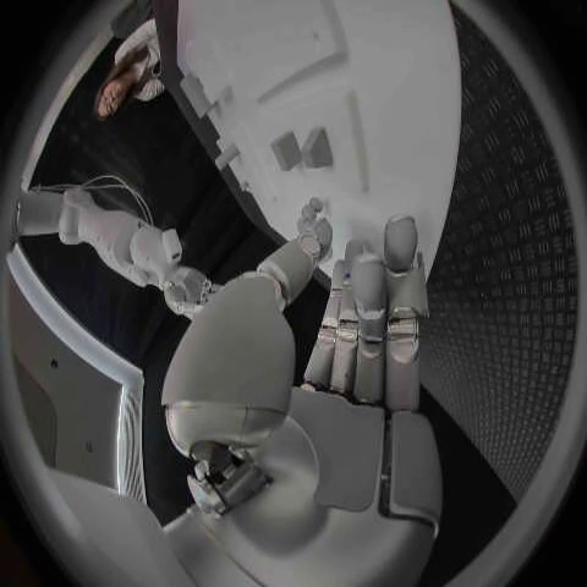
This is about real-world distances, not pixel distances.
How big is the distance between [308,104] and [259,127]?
0.091 meters

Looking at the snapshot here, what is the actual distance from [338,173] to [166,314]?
59.46 inches

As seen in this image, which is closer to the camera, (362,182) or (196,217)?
(362,182)

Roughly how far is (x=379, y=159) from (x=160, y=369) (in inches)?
67.27

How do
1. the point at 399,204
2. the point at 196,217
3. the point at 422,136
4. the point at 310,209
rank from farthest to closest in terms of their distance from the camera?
1. the point at 196,217
2. the point at 310,209
3. the point at 399,204
4. the point at 422,136

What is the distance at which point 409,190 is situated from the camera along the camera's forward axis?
0.245 feet

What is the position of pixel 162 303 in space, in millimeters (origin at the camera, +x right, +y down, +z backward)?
(-1058, 67, -1067)

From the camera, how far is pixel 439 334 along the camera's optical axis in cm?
13.1

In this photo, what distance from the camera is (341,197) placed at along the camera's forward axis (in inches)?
4.98

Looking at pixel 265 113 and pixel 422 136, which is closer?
pixel 422 136

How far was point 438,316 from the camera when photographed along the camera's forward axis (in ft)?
0.394

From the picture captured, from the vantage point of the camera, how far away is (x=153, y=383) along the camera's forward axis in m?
1.074

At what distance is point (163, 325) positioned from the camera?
1.149 m

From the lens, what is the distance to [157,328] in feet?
3.693

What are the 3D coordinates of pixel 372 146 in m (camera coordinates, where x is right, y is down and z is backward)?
(0.043, -0.066, -0.075)

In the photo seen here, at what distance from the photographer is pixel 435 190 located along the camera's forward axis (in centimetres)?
6.1

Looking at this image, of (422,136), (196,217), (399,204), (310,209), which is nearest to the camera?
(422,136)

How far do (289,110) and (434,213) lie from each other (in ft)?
0.363

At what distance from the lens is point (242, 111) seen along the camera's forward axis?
142 millimetres

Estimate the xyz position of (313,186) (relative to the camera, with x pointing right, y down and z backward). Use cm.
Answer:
(1.6, -8.1, -14.7)

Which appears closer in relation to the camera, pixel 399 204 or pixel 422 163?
pixel 422 163

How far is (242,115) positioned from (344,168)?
14.5 cm

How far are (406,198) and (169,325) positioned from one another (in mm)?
1615
